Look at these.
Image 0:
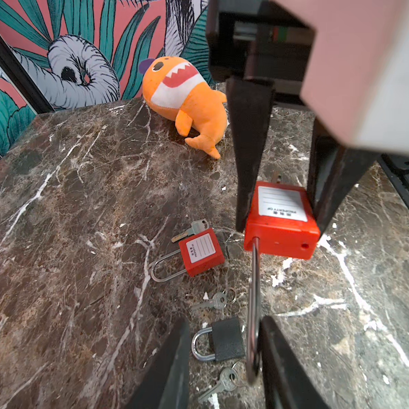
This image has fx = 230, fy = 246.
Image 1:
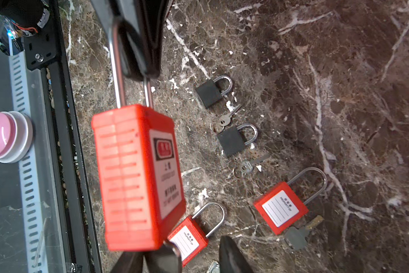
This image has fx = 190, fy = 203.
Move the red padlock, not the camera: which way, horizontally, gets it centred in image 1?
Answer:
Left.
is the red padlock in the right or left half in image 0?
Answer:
Right.
